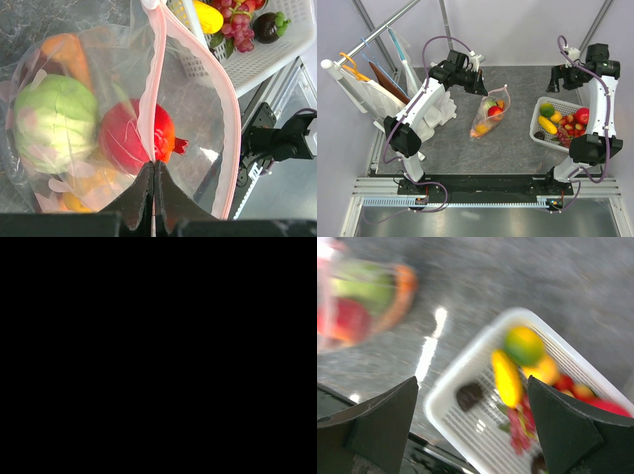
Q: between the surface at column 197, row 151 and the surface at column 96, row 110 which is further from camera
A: the surface at column 197, row 151
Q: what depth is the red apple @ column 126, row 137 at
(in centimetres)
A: approximately 22.3 cm
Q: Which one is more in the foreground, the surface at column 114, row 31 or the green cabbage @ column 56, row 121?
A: the green cabbage @ column 56, row 121
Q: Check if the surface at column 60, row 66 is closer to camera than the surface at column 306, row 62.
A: yes
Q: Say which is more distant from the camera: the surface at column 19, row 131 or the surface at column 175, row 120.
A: the surface at column 175, row 120
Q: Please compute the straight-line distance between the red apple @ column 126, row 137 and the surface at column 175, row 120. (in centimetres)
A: approximately 27.0 cm
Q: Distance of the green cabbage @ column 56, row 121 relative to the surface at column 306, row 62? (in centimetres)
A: approximately 73.8 cm
